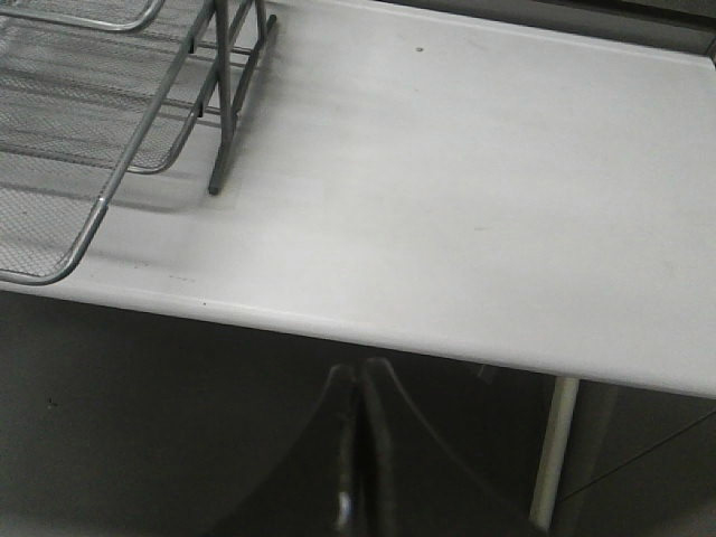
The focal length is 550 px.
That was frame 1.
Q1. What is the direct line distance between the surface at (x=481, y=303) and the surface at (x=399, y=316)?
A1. about 0.071 m

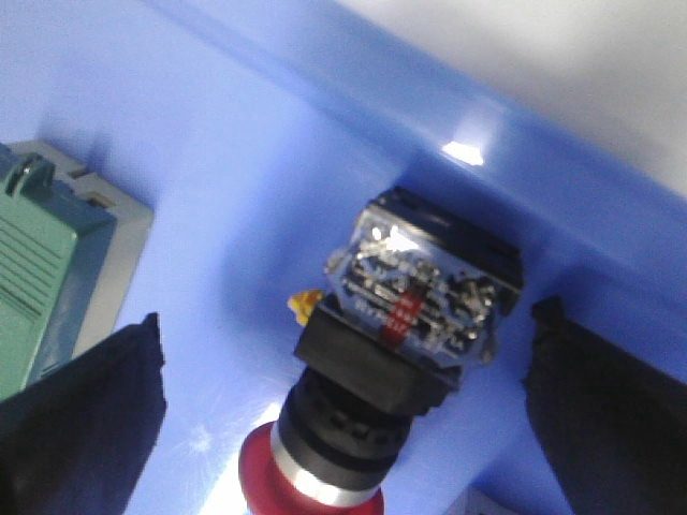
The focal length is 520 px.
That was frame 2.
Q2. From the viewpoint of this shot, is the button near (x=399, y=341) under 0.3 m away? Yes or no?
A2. yes

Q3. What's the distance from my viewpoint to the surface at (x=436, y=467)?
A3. about 0.142 m

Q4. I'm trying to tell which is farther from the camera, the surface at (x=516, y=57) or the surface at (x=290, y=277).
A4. the surface at (x=290, y=277)

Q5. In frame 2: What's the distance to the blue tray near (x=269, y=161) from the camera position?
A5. about 0.136 m

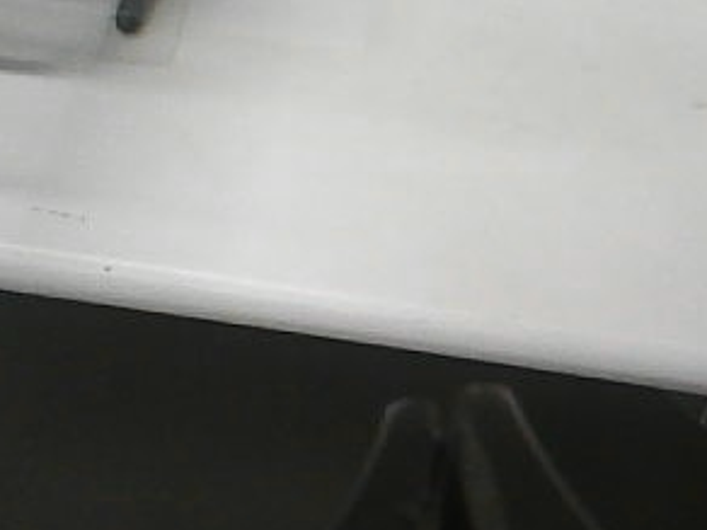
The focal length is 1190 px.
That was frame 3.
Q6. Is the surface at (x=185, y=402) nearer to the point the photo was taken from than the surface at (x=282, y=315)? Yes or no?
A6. no

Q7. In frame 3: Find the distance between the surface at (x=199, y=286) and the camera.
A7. about 0.436 m

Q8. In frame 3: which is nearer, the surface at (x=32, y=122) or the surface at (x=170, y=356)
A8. the surface at (x=32, y=122)

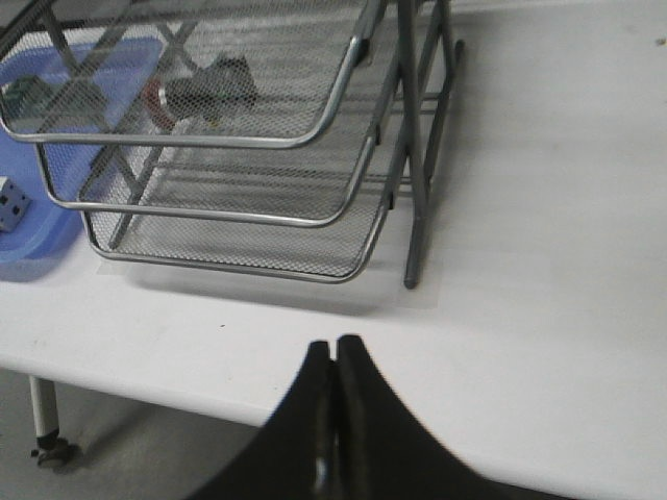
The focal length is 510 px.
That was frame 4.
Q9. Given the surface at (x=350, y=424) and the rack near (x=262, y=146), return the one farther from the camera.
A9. the rack near (x=262, y=146)

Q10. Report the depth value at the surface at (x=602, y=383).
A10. about 0.315 m

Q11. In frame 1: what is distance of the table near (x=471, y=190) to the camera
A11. about 0.533 m

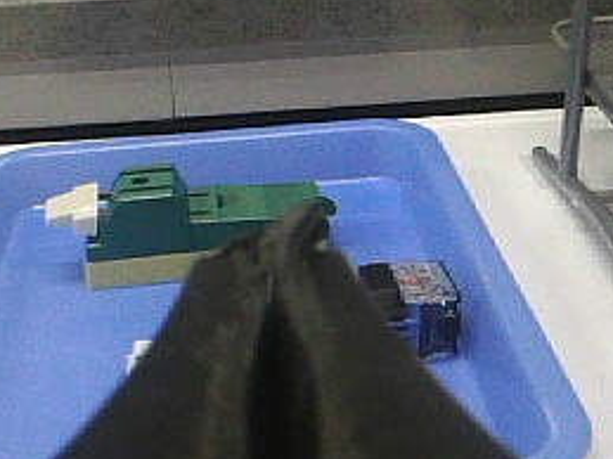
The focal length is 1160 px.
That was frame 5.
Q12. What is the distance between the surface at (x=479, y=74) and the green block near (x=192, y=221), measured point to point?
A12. about 0.271 m

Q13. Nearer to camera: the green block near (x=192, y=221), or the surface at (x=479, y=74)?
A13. the green block near (x=192, y=221)

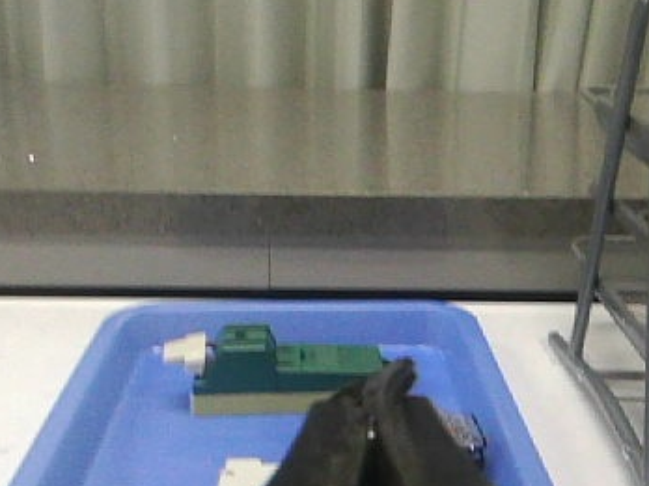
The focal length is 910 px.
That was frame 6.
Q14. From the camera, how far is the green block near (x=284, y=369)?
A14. about 0.558 m

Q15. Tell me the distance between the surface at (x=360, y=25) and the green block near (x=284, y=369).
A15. about 0.776 m

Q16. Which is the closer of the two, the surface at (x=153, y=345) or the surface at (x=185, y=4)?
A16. the surface at (x=153, y=345)

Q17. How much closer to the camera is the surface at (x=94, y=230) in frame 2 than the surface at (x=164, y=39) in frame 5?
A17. 0.596 m

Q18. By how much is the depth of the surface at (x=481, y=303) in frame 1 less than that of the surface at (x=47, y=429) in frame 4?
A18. 0.765 m

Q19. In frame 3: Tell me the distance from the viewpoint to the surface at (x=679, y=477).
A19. about 1.093 m

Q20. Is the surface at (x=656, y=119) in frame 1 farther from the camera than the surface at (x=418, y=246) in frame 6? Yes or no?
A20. no

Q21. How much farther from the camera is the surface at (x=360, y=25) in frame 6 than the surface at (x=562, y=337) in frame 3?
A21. 0.803 m

